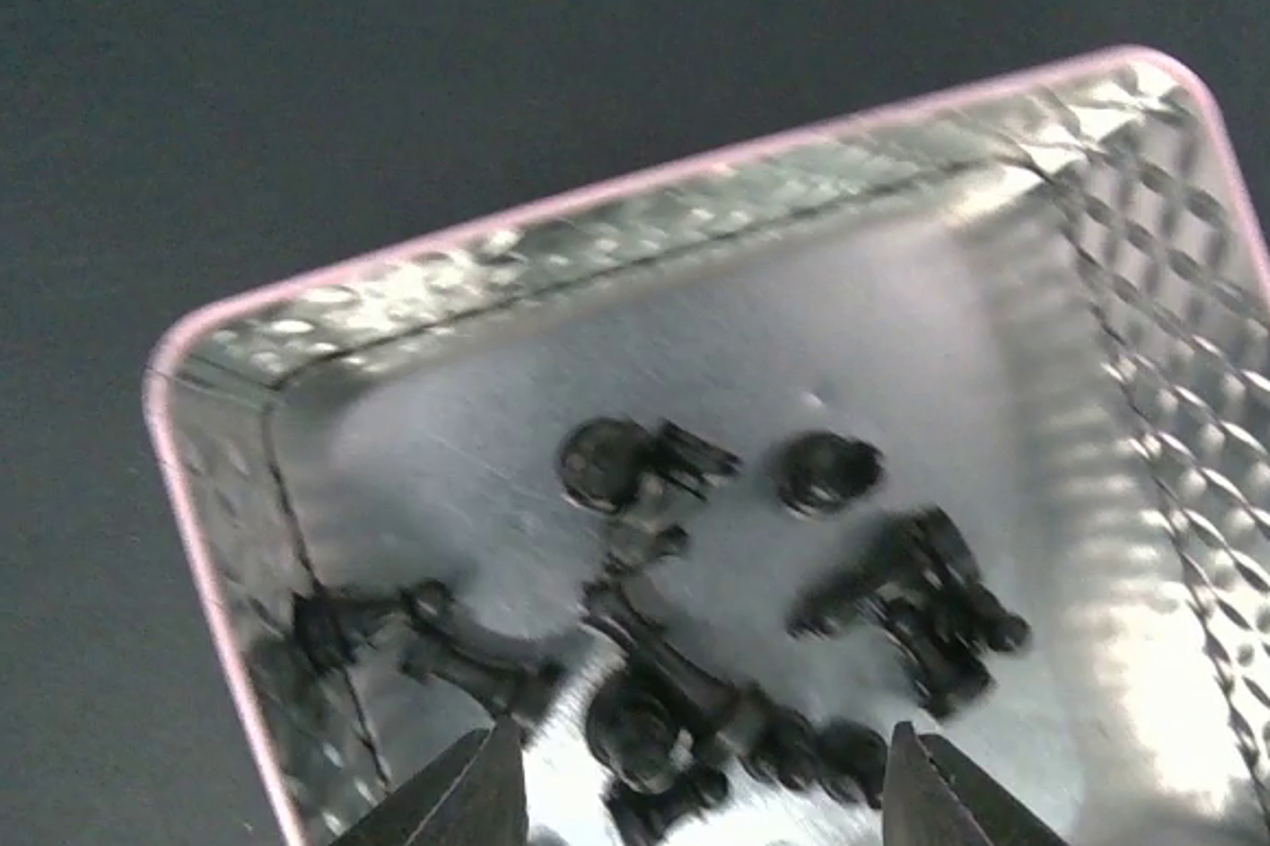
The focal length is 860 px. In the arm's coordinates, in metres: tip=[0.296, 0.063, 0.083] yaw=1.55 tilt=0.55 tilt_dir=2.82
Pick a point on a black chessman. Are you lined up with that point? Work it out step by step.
Black chessman: pixel (643, 816)
Spot straight below the gripper: (648, 688)
Offset right in the picture ≈ -0.002 m
Offset up in the picture ≈ -0.023 m
Picture right, in the arm's axes = (cos(yaw), sin(yaw)) = (cos(1.55), sin(1.55)) = (0.021, 1.000)
Picture up, in the arm's axes = (-sin(yaw), cos(yaw)) = (-1.000, 0.021)
Move = offset right * picture right + offset up * picture up = -0.002 * (0.021, 1.000) + (-0.023) * (-1.000, 0.021) = (0.023, -0.002) m
New position = tip + move = (0.296, 0.063) + (0.023, -0.002) = (0.319, 0.061) m
Length of the move = sqrt(0.023^2 + (-0.002)^2) = 0.023 m
Lined up (within 0.02 m)? 0.023 >= 0.02, so no
